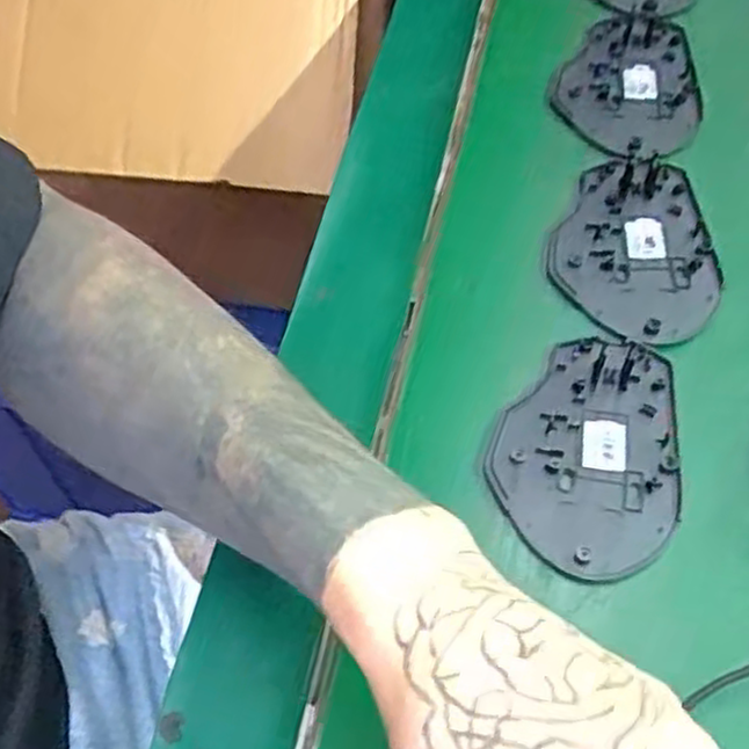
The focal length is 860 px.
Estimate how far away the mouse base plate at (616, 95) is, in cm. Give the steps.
Endpoints: (548, 92), (701, 93)
Actual size ≈ 8.2 cm
Size in pixels = √((701 − 548)² + (93 − 92)²) = 153 px
Distance = focal length × actual size / size in pixels = 860 × 8.2 / 153 = 46.1 cm
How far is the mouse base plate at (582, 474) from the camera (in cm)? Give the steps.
Endpoints: (585, 337), (585, 584)
Actual size ≈ 10.0 cm
Size in pixels = 584 − 337 = 247 px
Distance = focal length × actual size / size in pixels = 860 × 10.0 / 247 = 34.8 cm
